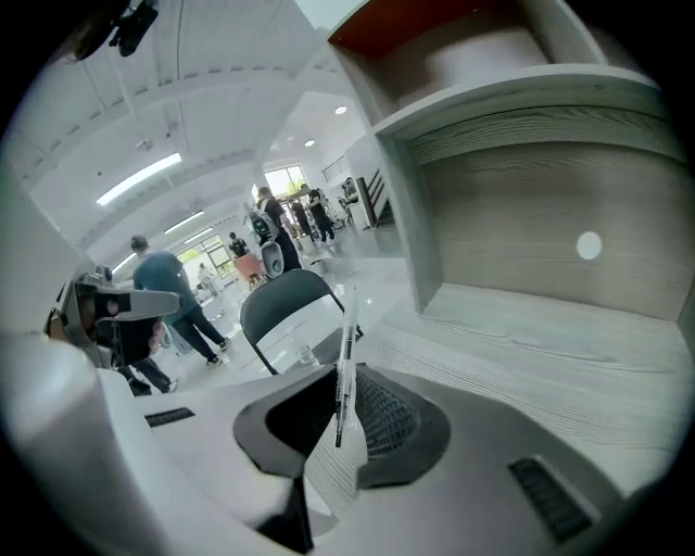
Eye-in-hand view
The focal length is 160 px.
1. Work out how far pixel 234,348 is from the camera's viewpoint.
1.93 m
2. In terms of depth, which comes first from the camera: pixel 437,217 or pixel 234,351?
pixel 437,217
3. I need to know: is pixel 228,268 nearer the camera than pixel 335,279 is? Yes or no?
no
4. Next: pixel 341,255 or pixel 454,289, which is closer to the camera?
pixel 454,289
